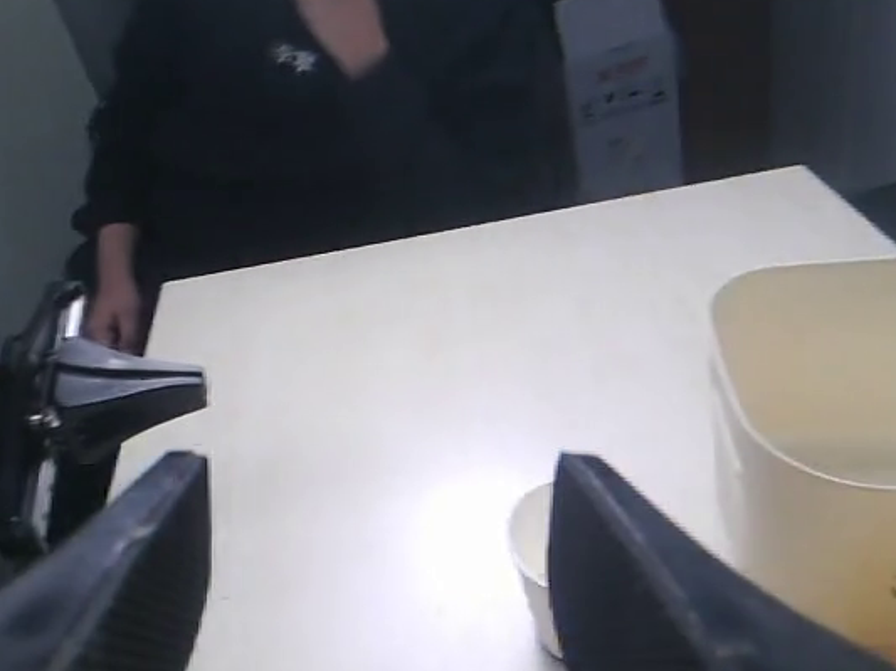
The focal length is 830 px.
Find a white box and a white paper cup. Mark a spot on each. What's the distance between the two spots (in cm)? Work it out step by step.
White box: pixel (616, 34), depth ≈ 157.9 cm
White paper cup: pixel (530, 522), depth ≈ 48.9 cm
Offset in the image plane ≈ 71.1 cm
Depth offset = 157.9 - 48.9 = 109.0 cm
Distance = √(offset in the image plane² + depth offset²) = √(71.1² + 109.0²) = 130.1 cm
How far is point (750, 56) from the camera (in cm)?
178.1
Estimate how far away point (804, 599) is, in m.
0.432
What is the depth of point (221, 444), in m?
0.689
